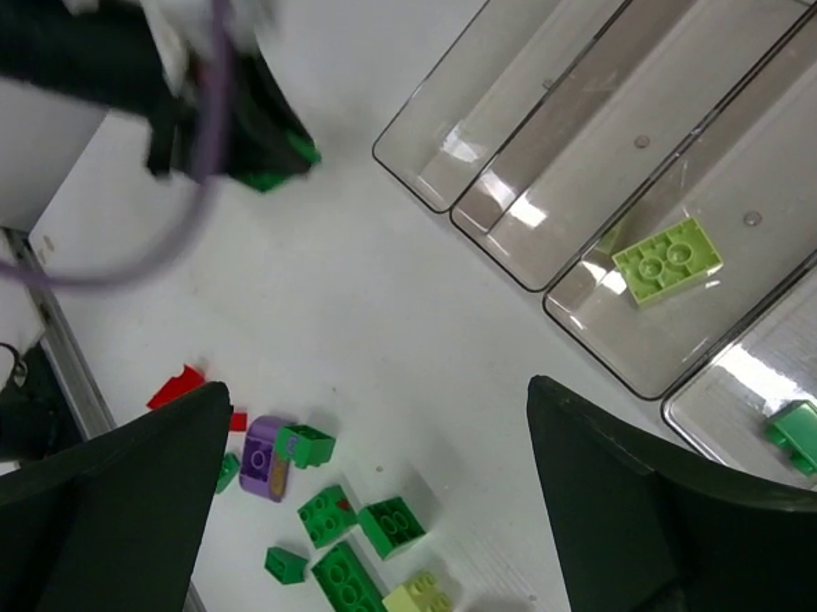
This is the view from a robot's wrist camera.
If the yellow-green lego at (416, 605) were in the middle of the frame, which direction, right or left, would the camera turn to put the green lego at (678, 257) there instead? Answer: right
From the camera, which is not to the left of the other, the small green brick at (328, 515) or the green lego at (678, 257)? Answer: the green lego
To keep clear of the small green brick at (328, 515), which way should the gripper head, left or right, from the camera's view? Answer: right
